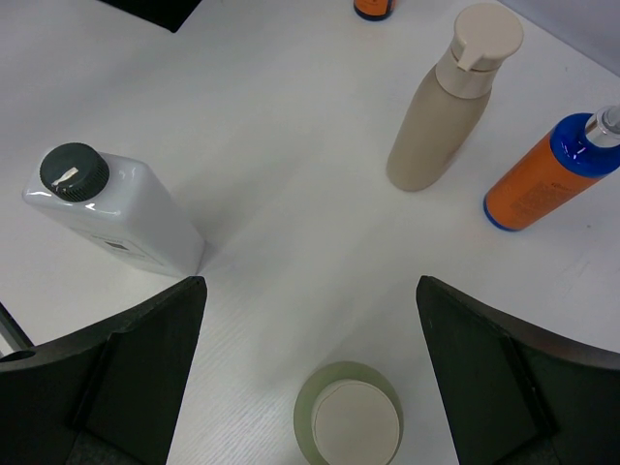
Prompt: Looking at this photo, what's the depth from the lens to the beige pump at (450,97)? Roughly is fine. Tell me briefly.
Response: About 12 in from the camera.

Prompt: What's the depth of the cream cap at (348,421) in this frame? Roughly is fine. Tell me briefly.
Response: Estimated at 8 in.

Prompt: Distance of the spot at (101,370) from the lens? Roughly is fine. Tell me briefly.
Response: That's 3 in.

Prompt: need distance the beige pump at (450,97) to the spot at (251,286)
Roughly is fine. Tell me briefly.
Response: My estimate is 10 in.

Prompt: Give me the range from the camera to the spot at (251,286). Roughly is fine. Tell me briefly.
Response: Depth: 15 in.

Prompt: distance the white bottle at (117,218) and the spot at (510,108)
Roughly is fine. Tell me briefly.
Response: Straight line: 18 in.

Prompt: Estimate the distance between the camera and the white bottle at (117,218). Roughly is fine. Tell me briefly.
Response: 9 in.

